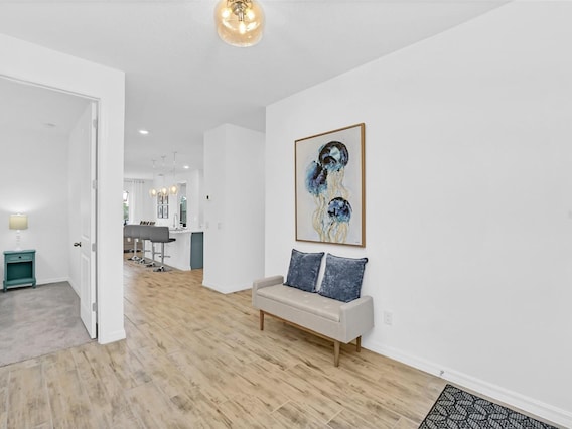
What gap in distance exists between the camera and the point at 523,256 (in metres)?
1.95

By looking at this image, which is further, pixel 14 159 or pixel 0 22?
pixel 14 159

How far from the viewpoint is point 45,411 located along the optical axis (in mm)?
1852

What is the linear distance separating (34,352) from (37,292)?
8.43 ft

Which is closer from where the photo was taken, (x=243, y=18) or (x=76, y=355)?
(x=243, y=18)

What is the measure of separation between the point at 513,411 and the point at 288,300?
1.79 metres

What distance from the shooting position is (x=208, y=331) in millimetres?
3118

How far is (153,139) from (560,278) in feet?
20.3

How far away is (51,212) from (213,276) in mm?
3323

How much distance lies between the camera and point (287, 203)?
362cm

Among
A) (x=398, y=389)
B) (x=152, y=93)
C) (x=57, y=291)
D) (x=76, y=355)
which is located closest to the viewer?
(x=398, y=389)

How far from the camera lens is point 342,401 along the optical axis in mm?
1993

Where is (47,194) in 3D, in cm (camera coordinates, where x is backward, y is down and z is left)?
(-516, -36, 440)

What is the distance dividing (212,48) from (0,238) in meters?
5.09

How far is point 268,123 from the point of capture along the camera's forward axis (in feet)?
12.8

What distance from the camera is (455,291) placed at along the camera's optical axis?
88.0 inches

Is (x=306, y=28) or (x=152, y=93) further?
(x=152, y=93)

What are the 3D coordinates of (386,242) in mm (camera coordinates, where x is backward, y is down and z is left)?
(-2659, 260, -935)

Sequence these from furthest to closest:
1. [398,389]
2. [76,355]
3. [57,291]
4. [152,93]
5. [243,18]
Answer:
[57,291]
[152,93]
[76,355]
[398,389]
[243,18]

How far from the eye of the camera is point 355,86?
9.53 ft

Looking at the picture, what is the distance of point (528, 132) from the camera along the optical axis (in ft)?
6.37

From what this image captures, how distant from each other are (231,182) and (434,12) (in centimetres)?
344

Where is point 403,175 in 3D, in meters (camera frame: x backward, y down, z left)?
(-2.55, -0.35, -1.05)
